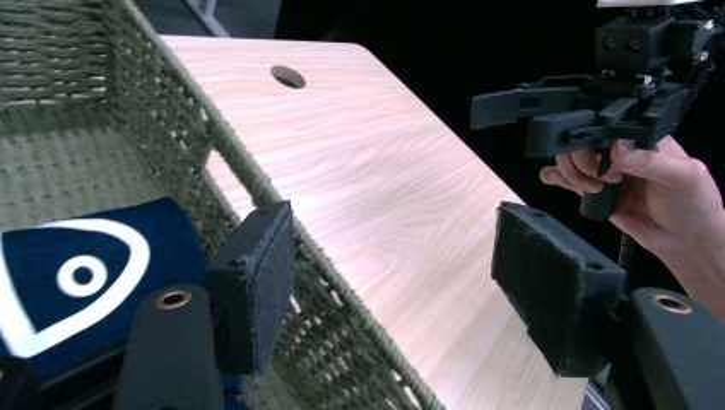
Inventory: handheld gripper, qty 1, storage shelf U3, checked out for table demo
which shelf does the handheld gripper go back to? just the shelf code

Shelf U3

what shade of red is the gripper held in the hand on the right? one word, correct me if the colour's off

Black

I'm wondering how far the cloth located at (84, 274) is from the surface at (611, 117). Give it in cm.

29.9 cm.

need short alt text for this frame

Two grippers around a tabletop and woven basket

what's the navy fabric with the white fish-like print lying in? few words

In the green woven basket

